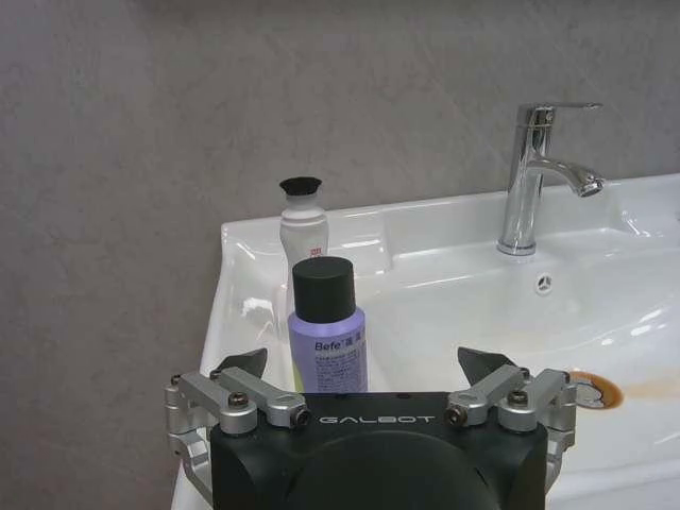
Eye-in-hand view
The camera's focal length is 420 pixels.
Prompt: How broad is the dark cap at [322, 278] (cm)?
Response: 3.1 centimeters.

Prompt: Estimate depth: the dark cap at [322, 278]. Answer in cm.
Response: 21.9 centimeters.

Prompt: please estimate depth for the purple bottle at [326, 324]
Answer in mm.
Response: 224 millimeters.

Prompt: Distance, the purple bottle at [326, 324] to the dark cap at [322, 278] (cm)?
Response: 2.5 centimeters.

